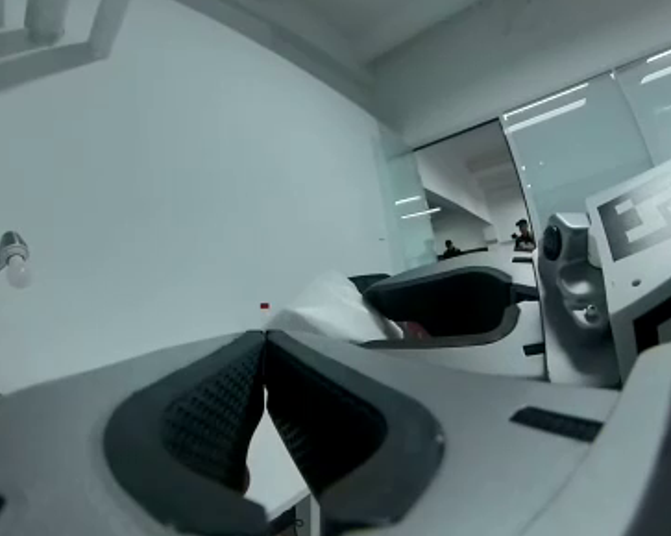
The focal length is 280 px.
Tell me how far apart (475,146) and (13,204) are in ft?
11.787

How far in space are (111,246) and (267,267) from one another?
0.604 metres

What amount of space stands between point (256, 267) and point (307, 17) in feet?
7.365

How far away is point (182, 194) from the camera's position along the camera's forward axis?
0.829m

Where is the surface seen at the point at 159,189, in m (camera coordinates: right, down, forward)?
(-0.567, -0.239, 0.764)

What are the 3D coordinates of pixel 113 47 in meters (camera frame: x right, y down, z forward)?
(-0.764, -0.766, 0.577)

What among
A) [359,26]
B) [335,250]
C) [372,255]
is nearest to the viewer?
[335,250]

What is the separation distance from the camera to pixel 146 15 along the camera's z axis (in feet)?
2.170

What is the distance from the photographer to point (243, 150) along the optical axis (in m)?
1.055

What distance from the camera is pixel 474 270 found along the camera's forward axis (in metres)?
0.177

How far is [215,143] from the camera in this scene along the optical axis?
0.944 metres

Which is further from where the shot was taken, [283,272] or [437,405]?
[283,272]

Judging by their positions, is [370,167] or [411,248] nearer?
[370,167]

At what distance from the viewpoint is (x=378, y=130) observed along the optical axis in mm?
2216

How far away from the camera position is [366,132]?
203.8cm

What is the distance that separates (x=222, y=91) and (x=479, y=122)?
2.271 metres

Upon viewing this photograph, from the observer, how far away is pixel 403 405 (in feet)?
0.228

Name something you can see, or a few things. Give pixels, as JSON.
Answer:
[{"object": "tissues", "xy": [324, 309]}]
